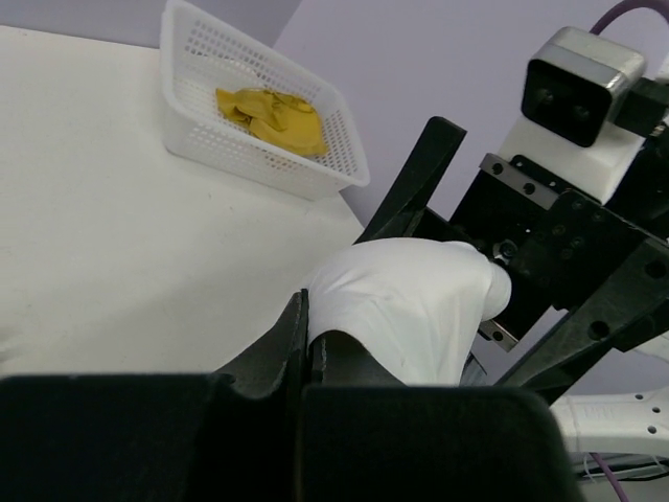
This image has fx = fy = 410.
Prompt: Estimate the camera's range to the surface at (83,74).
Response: It's roughly 557 millimeters from the lens.

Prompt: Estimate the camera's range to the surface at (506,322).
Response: It's roughly 235 millimeters from the lens.

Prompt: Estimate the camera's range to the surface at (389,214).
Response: It's roughly 220 millimeters from the lens.

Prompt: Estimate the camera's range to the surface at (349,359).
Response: It's roughly 87 millimeters from the lens.

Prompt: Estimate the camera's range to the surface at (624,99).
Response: It's roughly 177 millimeters from the lens.

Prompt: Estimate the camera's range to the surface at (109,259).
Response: It's roughly 445 millimeters from the lens.

